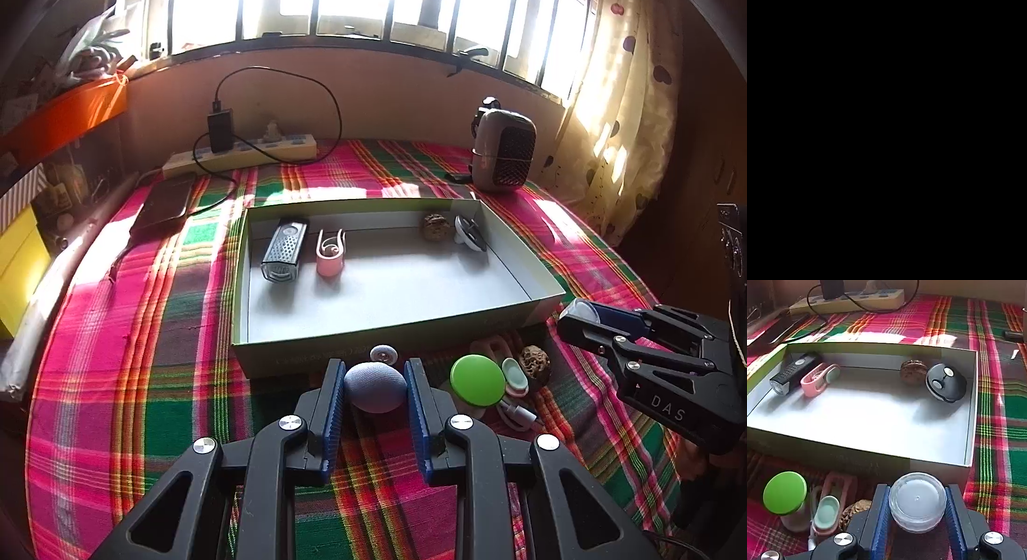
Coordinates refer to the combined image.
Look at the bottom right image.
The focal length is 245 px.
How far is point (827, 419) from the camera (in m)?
0.224
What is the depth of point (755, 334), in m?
0.433
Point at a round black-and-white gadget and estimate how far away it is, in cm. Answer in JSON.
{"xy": [945, 383], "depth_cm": 22.7}
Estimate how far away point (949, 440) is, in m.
0.202
